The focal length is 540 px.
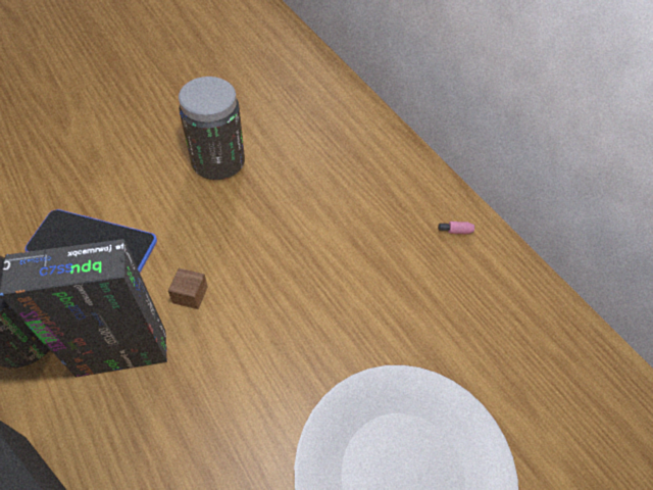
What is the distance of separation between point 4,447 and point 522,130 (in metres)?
0.709

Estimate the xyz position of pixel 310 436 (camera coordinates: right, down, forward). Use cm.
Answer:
(-1.5, 18.5, 52.3)

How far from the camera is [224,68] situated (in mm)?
851

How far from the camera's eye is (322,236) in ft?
2.230

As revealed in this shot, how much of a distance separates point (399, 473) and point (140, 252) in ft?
1.245

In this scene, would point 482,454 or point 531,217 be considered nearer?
point 482,454

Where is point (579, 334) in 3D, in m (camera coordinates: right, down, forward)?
(0.289, 0.102, 0.620)

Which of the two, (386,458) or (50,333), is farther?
(386,458)

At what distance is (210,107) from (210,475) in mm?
396

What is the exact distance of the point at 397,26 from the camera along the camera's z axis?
0.904 meters

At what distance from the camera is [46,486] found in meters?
0.437

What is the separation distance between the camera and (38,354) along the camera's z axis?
0.561 m

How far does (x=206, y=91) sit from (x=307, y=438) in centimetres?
40.9

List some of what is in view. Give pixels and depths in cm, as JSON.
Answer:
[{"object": "cube", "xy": [188, 288], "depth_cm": 59.4}, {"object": "box", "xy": [87, 306], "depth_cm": 45.5}, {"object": "jar", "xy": [212, 128], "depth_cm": 64.0}, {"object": "plug", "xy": [456, 228], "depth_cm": 68.0}]

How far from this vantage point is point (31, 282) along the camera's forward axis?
423 millimetres

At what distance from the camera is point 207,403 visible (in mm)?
555

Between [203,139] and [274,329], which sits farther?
[203,139]

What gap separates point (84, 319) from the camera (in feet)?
1.543
